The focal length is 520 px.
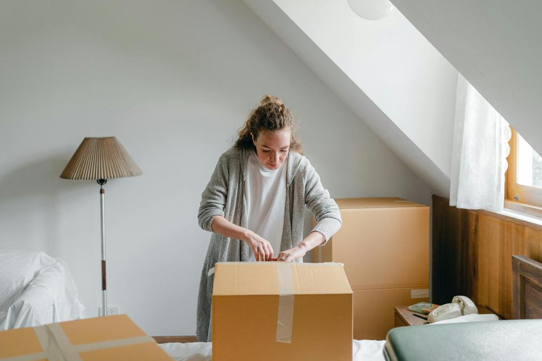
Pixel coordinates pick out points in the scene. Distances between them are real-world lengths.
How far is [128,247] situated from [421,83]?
6.08 ft

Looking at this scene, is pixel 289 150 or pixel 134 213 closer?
pixel 289 150

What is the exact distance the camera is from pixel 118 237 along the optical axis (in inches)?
119

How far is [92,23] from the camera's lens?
2.92 meters

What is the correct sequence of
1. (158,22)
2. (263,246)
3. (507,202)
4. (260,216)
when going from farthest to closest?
(158,22), (507,202), (260,216), (263,246)

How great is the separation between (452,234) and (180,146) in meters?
1.60

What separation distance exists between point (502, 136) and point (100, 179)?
2026 mm

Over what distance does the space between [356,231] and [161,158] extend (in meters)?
1.19

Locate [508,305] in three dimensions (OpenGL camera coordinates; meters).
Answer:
(1.02, -0.54, -2.21)

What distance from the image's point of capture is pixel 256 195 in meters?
1.96

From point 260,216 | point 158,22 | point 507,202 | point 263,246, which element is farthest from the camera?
point 158,22

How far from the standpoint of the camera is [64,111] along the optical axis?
295 cm

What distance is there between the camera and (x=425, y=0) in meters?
1.23

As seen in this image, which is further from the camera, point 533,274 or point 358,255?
point 358,255

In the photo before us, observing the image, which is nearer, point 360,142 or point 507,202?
point 507,202

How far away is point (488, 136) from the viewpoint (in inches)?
85.3

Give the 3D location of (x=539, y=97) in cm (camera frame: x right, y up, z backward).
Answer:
(58, 18, -111)

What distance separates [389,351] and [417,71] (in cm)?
191

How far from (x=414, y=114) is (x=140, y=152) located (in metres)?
1.53

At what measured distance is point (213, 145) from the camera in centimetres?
301

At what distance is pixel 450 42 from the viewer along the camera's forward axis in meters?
1.29

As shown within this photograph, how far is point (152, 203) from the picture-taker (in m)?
3.02

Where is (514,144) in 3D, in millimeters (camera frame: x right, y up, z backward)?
(1085, 162, -2304)
